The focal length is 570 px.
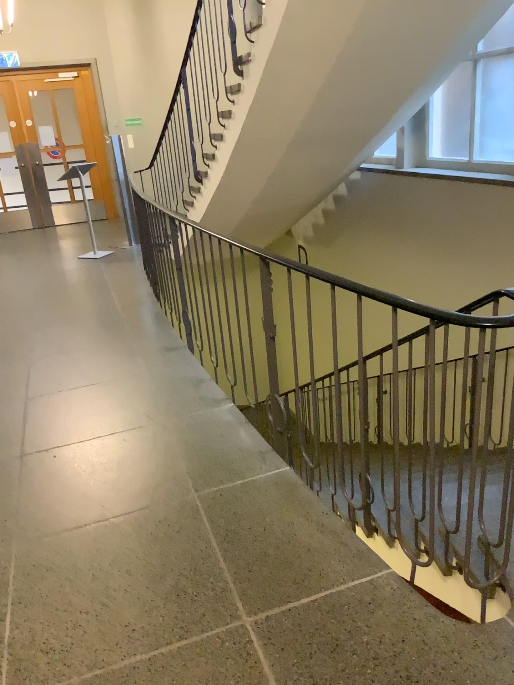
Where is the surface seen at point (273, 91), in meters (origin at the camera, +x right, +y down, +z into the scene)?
(0.12, -1.65, 3.83)

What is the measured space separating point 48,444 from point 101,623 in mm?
1227

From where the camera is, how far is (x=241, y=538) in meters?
2.03

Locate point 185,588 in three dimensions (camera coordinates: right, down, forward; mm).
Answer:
(-229, 817, 1829)

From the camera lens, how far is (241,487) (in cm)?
231

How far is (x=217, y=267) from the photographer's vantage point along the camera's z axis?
291 cm

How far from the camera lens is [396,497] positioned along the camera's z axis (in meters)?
2.36

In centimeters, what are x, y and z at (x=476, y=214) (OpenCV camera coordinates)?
(175, -96, 452)

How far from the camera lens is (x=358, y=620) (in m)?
1.65

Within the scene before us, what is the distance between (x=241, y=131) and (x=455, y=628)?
12.0 ft

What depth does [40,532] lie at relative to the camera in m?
2.15

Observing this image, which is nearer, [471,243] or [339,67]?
[339,67]

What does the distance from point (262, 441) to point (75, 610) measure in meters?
1.12

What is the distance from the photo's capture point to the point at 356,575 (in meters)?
1.81

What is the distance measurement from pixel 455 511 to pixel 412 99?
3.21 meters

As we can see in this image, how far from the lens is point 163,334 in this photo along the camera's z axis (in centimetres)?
409

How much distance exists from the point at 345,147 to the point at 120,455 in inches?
129

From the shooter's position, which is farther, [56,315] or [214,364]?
[56,315]

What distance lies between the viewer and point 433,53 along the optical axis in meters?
3.65

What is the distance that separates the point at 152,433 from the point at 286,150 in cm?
275

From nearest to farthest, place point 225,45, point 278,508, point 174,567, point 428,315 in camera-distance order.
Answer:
point 428,315, point 174,567, point 278,508, point 225,45

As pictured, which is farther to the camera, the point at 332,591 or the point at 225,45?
the point at 225,45

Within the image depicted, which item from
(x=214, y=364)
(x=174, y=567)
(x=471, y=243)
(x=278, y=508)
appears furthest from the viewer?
(x=471, y=243)
